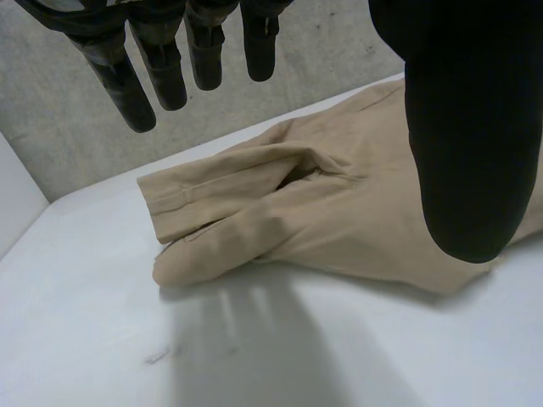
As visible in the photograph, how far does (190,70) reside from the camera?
68.1cm

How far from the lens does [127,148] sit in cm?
71.2

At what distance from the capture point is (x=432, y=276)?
21.0cm

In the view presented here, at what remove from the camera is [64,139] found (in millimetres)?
674

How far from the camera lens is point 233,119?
29.33 inches

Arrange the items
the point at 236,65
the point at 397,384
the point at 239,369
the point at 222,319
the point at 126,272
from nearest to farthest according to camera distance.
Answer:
1. the point at 397,384
2. the point at 239,369
3. the point at 222,319
4. the point at 126,272
5. the point at 236,65

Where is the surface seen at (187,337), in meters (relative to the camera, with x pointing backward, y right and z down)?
(-0.228, -0.058, 0.091)

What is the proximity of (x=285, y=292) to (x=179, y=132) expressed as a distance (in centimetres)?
57.5

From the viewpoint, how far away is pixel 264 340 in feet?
0.683

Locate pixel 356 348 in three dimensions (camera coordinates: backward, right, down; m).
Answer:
(-0.185, 0.047, 0.079)

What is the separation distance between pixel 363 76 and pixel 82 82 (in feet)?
1.989

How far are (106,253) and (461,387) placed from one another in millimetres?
373

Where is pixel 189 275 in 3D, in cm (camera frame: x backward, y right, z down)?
(-27.2, -6.8, 5.7)

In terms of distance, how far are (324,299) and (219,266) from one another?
0.090 metres

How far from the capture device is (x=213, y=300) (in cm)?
25.7

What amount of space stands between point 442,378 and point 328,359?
0.057 metres

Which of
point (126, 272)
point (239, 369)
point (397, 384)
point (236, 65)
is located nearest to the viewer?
point (397, 384)

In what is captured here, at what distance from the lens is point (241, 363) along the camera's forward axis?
7.77 inches

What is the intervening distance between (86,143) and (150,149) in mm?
126

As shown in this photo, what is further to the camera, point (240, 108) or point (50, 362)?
point (240, 108)

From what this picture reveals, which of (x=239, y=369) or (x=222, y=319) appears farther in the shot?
(x=222, y=319)

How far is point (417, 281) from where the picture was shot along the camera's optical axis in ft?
0.699
